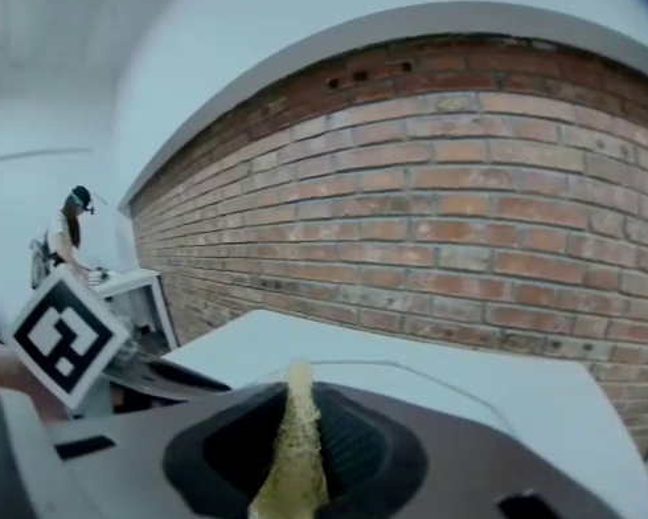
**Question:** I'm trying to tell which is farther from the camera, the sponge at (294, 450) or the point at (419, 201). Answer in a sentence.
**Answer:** Of the sponge at (294, 450) and the point at (419, 201), the camera is farther from the point at (419, 201).

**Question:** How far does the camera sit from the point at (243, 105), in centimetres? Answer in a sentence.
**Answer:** The point at (243, 105) is at a depth of 60 centimetres.

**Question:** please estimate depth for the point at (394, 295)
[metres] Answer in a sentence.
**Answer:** From the viewpoint of this photo, the point at (394, 295) is 0.48 metres away.

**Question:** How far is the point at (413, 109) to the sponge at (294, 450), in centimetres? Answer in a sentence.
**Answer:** As the crow flies, the point at (413, 109) to the sponge at (294, 450) is 59 centimetres.

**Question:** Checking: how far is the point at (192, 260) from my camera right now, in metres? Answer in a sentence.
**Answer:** From where the picture was taken, the point at (192, 260) is about 0.92 metres away.

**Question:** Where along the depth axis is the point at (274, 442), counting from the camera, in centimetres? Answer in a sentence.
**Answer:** From the viewpoint of this photo, the point at (274, 442) is 8 centimetres away.

